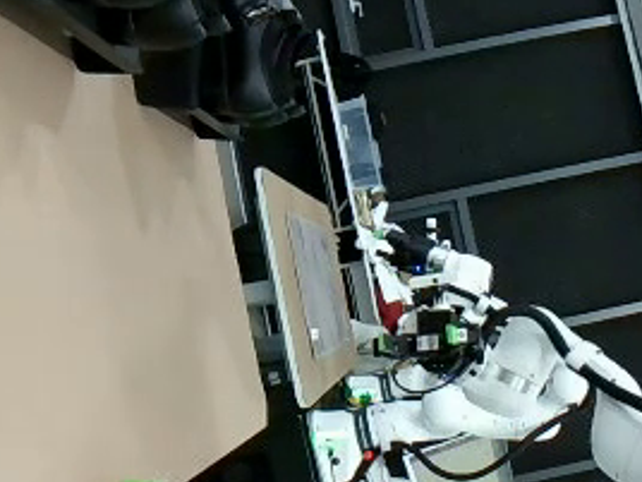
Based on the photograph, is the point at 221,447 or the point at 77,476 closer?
the point at 77,476

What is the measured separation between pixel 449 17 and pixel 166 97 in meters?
4.618

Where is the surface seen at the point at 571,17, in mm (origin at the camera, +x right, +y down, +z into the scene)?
(1528, -1390, 5094)

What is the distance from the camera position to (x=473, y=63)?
5221mm

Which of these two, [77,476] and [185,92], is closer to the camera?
[77,476]

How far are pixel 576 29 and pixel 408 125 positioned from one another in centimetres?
120.3

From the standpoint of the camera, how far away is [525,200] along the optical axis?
16.679 feet

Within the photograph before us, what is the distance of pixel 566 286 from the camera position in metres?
4.986

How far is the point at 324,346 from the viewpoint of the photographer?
8.226ft

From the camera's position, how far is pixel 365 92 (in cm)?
536.6

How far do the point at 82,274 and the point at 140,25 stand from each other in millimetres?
207

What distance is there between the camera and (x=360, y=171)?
17.313 ft

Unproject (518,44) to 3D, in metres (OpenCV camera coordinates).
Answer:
(1.201, -1.217, 5.156)

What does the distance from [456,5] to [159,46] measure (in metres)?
4.872

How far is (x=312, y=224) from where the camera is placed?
276.7 cm

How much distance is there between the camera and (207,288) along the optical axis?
1.068 metres

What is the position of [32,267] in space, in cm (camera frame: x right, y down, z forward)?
(-21.3, 1.9, 61.6)

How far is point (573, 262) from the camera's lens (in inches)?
196.28

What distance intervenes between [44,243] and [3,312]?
97mm

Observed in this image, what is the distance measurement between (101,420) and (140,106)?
389 millimetres
